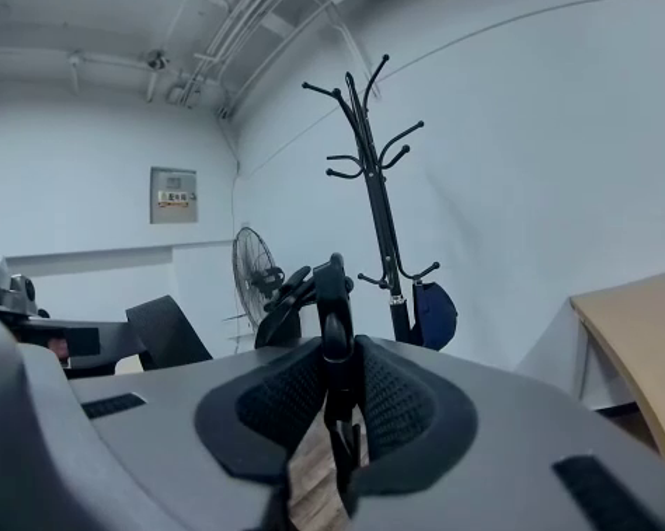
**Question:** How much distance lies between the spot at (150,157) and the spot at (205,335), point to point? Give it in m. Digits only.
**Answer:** 1.99

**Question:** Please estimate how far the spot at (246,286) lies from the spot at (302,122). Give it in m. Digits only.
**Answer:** 1.47

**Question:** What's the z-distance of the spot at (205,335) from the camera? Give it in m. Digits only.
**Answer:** 2.08

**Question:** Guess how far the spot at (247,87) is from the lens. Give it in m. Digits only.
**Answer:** 1.88

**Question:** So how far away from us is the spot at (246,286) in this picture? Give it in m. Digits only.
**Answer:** 1.64

